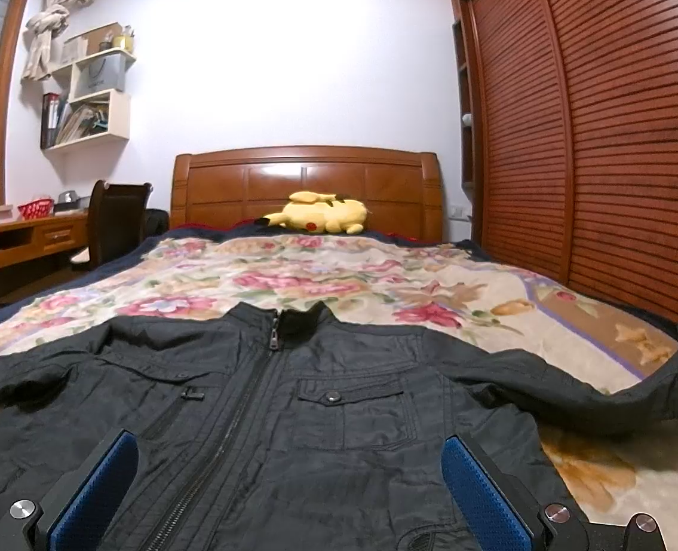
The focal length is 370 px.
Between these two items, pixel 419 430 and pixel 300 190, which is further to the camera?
pixel 300 190

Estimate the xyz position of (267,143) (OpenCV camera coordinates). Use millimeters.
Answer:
(-373, -742, 1938)

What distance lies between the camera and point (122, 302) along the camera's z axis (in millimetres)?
729

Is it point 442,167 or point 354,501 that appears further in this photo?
point 442,167

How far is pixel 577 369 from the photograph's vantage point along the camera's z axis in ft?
1.382

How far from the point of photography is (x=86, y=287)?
2.869ft

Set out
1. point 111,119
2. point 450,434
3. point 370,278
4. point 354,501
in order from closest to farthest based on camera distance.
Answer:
point 354,501
point 450,434
point 370,278
point 111,119

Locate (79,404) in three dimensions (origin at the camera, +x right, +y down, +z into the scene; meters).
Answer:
(-0.258, 0.124, 0.285)

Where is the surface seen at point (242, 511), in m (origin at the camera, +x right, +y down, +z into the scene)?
(-0.055, 0.141, 0.183)

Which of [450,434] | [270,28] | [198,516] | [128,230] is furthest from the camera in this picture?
[270,28]

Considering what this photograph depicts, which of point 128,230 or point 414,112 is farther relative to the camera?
point 414,112

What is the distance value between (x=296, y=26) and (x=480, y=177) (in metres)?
1.361

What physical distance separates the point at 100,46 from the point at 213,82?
0.832 meters

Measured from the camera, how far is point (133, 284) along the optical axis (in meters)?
0.907

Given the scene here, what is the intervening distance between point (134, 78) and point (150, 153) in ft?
1.790

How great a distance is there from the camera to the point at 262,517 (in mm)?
180

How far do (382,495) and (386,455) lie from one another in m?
0.050

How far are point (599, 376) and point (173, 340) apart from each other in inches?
23.07

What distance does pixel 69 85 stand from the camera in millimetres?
1639

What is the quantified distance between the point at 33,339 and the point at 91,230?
33.37 inches

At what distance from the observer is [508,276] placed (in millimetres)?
792

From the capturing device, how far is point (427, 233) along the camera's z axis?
1.921 m

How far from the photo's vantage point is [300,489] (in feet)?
0.692
